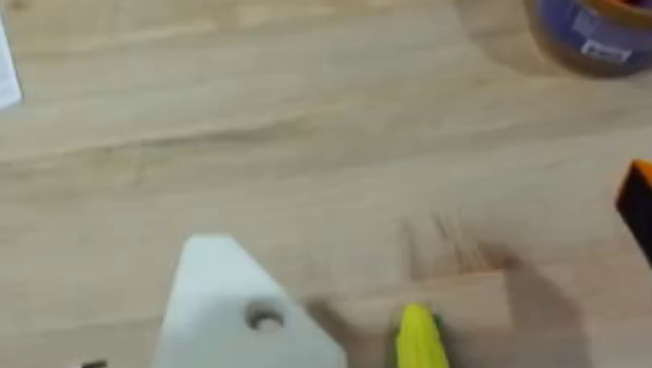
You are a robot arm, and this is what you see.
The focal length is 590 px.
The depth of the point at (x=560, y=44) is 47.4 centimeters.
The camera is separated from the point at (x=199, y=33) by 52.8 centimeters.
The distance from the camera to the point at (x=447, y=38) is 50.3 centimeters.
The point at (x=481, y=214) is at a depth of 45.0 centimeters.
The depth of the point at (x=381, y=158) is 47.2 centimeters.
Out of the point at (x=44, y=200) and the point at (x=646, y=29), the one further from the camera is the point at (x=44, y=200).
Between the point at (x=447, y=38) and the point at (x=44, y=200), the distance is 36.2 centimeters.
